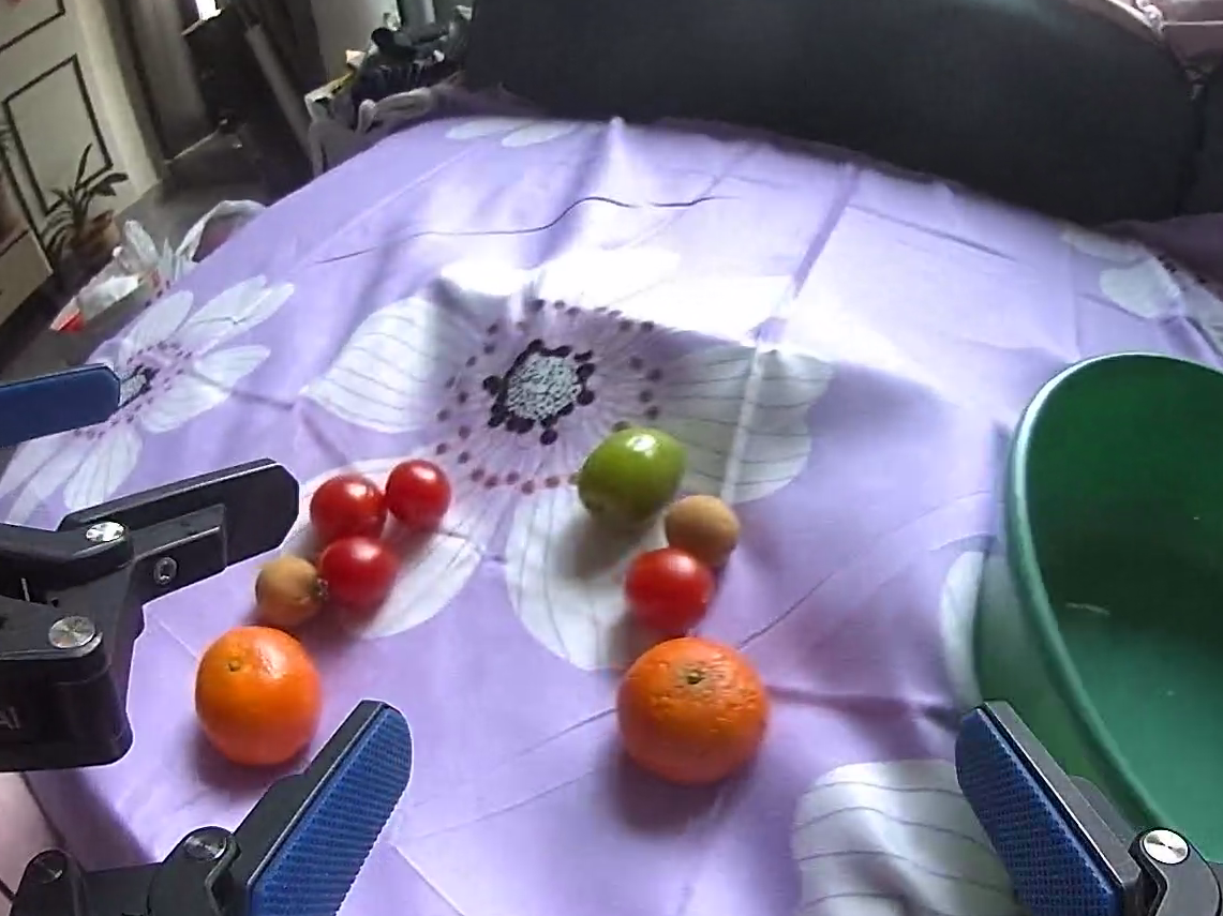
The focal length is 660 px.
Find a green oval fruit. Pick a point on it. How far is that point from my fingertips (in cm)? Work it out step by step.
Where the fingertips would meet: at (690, 699), depth: about 12.9 cm
Green oval fruit: at (631, 474), depth: about 22.8 cm
Forward = object depth - fingertip depth = 22.8 - 12.9 = 9.9 cm
Right of the fingertips: about -1.9 cm
Down from the fingertips: about -5.1 cm
Total distance = sqrt(forward^2 + right^2 + down^2) = sqrt(9.9^2 + (-1.9)^2 + (-5.1)^2) = 11.3 cm
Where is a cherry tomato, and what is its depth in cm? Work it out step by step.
Pixel: (667, 585)
Edge pixels: (629, 570), (706, 608)
Span in the image = sqrt((706 - 629)^2 + (608 - 570)^2) = 86 px
True span: about 2.7 cm
Distance from the camera = focal length * true span / span in the image = 660 * 2.7 / 86 = 20.7 cm
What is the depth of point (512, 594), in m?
0.224
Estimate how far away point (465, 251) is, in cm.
35.9
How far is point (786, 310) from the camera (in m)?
0.291
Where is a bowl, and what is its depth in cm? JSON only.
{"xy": [1203, 610], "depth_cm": 20.5}
